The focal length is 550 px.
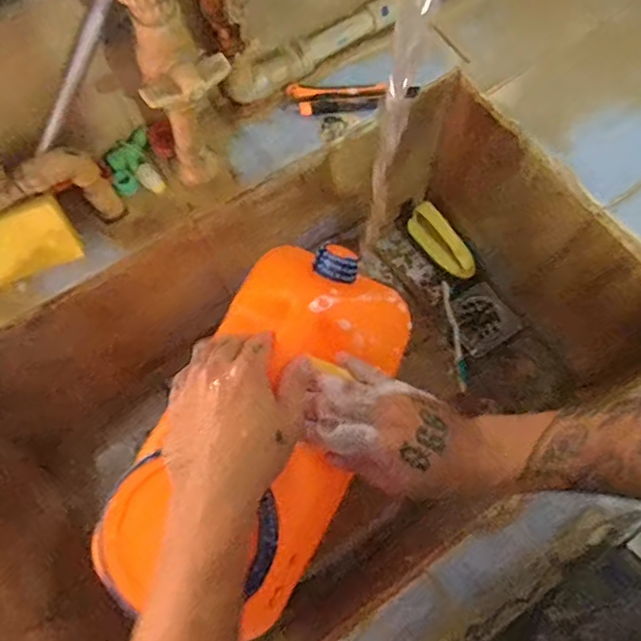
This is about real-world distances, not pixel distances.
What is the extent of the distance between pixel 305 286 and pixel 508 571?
31.2 centimetres

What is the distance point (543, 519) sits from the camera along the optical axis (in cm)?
50.8

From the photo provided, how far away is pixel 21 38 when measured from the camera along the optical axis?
487 millimetres

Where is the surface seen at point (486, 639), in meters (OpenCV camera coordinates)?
(0.140, 0.269, 0.466)

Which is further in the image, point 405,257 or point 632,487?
point 405,257

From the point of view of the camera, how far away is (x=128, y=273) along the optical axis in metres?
0.65

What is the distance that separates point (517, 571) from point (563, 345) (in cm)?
40.7

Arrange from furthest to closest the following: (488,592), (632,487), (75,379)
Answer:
(75,379) > (488,592) > (632,487)

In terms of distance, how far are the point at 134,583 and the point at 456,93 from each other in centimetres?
64.8

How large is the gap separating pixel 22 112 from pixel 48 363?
1.005ft

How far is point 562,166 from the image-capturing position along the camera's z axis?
2.099ft

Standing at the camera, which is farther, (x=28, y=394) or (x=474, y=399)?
(x=474, y=399)

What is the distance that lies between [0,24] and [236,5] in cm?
20.3

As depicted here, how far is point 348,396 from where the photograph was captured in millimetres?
447

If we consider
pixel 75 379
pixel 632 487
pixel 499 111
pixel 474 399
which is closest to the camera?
pixel 632 487

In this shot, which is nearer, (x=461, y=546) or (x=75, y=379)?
(x=461, y=546)

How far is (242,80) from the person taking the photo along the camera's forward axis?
0.64 meters

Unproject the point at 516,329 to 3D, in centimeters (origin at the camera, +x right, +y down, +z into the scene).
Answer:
(30.0, 1.4, 84.2)

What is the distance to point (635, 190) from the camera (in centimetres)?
63.8

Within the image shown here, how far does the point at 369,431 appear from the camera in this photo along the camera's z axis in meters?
0.42

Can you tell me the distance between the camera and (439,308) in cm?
87.1

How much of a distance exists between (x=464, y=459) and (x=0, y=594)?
1.532ft

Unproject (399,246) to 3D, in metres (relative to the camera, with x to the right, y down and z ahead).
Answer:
(0.130, -0.122, 0.913)
